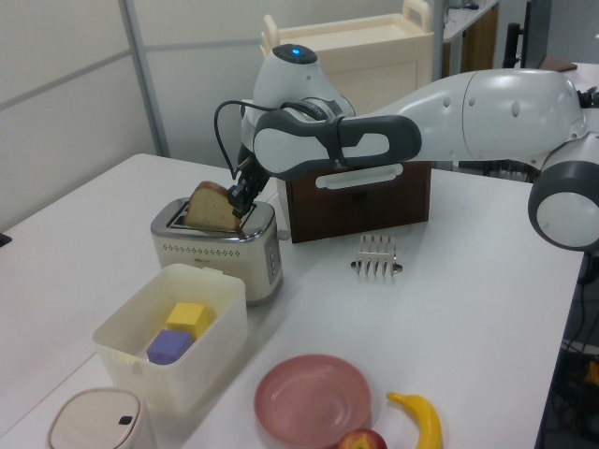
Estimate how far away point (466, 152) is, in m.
0.70
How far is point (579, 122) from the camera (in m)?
0.65
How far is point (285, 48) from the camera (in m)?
0.86
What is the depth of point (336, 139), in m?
0.74
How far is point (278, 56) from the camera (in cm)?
84.2
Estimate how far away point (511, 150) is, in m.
0.66
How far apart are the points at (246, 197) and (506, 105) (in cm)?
53.1
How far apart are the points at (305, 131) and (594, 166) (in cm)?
35.0
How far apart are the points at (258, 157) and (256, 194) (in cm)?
27.0
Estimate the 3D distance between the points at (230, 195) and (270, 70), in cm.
24.5
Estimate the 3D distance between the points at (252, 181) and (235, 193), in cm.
3.7
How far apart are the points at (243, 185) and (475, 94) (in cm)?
46.4
